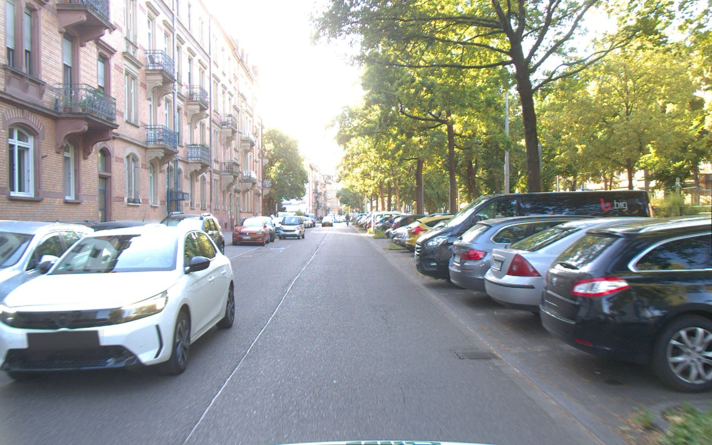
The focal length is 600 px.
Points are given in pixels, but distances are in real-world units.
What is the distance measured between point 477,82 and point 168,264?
16091mm

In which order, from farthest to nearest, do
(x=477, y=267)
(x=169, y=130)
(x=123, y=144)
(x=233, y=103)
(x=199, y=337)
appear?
(x=233, y=103), (x=169, y=130), (x=123, y=144), (x=477, y=267), (x=199, y=337)

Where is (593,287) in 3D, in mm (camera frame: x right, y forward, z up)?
(2134, 5511, -602)

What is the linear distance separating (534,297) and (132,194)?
24.2m

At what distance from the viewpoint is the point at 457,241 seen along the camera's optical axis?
11.0 meters

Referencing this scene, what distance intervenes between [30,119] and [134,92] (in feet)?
34.1

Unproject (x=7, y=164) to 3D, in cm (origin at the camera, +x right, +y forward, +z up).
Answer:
(-1034, 1746, 153)

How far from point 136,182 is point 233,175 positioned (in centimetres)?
2032

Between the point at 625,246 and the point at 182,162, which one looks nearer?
the point at 625,246

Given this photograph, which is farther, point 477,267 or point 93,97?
point 93,97

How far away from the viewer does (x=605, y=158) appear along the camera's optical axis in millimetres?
31515

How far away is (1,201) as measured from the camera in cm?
1723

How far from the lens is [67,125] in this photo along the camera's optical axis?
20593mm

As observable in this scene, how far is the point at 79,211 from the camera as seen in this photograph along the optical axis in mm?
22355

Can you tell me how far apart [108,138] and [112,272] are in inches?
723

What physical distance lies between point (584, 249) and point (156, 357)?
4.26m

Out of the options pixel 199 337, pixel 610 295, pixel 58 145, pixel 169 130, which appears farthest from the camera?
pixel 169 130

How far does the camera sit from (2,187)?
17.2 m

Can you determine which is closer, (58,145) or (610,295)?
(610,295)

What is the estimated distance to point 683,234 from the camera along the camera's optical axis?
5.50 meters

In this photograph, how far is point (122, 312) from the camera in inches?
221

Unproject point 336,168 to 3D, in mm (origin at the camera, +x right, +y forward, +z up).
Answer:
(-2789, 65967, 5325)

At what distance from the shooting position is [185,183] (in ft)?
123
